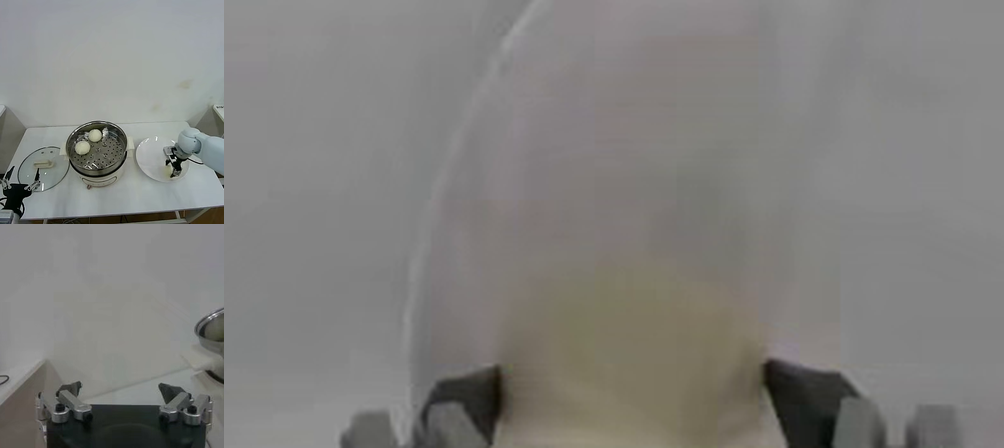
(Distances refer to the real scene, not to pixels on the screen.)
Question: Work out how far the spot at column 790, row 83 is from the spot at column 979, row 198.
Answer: Going straight from the spot at column 790, row 83 to the spot at column 979, row 198 covers 2.7 inches.

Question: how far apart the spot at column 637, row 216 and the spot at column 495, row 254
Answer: The Euclidean distance from the spot at column 637, row 216 to the spot at column 495, row 254 measures 1.7 inches.

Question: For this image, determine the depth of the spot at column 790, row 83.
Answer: The spot at column 790, row 83 sits 9.7 inches from the camera.

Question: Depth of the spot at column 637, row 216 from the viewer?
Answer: Relative to the camera, the spot at column 637, row 216 sits at a depth of 9.7 inches.

